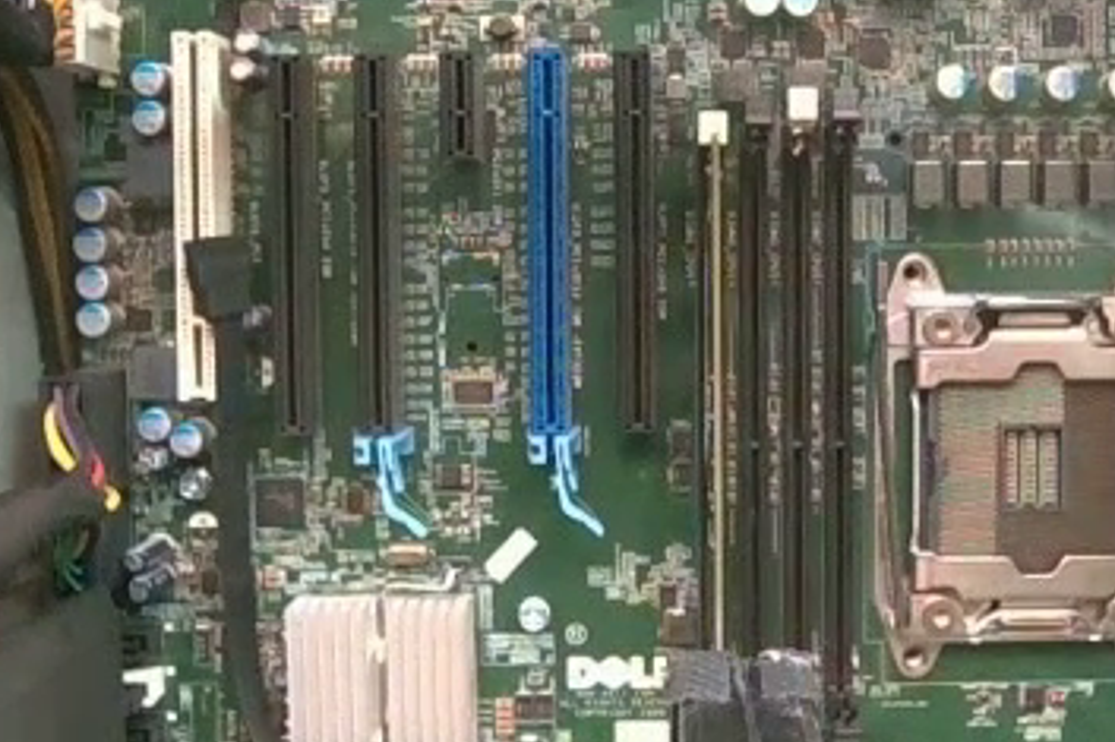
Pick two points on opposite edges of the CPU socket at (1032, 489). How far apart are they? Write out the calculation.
Actual span ≈ 8.2 cm
Endpoints: (1032, 298), (1032, 639)
Span in pixels = 639 − 298 = 341 px
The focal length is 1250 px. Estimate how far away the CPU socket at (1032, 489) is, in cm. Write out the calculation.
Distance from the camera = focal length × actual span ÷ span in pixels = 1250 × 8.2 ÷ 341 = 30.1 cm
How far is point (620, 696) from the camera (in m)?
0.304
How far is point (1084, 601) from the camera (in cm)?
30.1
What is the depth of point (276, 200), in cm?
29.1
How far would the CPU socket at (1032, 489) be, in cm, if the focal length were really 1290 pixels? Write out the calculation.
Distance from the camera = focal length × actual span ÷ span in pixels = 1290 × 8.2 ÷ 341 = 31.0 cm
